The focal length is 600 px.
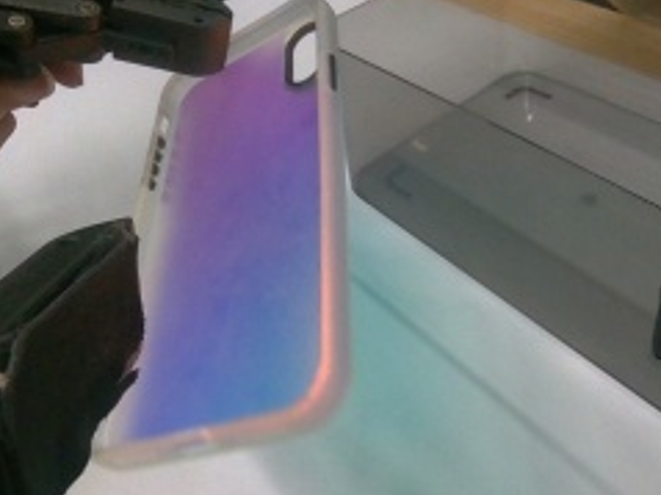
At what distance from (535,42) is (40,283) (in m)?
0.396

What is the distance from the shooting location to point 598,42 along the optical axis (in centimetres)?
36.1

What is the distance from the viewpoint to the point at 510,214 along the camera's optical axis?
24.1 centimetres

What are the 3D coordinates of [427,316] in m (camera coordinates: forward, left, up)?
(0.284, -0.046, -0.032)

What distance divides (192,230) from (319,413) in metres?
0.080

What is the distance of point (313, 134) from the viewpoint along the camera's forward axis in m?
0.172

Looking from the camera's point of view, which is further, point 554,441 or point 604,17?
point 604,17

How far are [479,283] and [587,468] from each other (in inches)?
3.71

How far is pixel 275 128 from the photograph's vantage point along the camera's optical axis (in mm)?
186

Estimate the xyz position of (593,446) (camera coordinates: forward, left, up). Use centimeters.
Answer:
(23.4, -10.1, -7.7)

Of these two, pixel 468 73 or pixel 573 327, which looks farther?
pixel 468 73

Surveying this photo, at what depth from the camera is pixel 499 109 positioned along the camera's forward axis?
0.382 meters

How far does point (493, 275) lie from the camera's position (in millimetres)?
277

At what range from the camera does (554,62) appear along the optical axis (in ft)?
1.315

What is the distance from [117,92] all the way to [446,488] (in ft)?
1.249

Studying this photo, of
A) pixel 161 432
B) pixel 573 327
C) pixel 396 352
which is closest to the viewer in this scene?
pixel 161 432

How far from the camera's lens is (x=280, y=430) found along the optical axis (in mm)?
123

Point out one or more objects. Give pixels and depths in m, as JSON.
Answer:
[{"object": "box wall", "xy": [582, 247], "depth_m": 0.218}]
